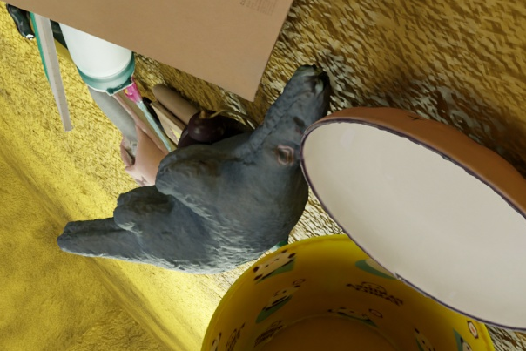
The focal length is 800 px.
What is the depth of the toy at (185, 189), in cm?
65.8
